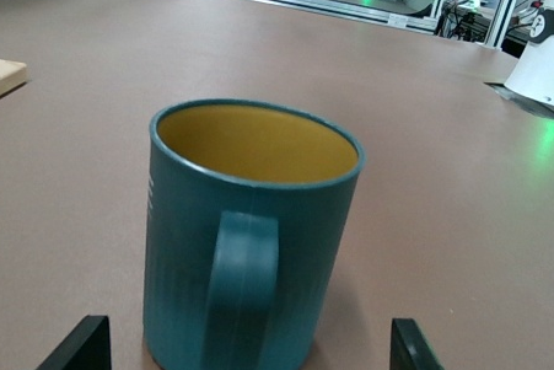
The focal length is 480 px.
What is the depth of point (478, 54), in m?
1.176
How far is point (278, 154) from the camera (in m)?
0.211
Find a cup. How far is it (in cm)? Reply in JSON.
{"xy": [252, 185], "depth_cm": 14.0}
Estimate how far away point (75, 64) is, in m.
0.534
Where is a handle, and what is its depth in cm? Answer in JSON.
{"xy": [242, 288], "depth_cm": 12.8}
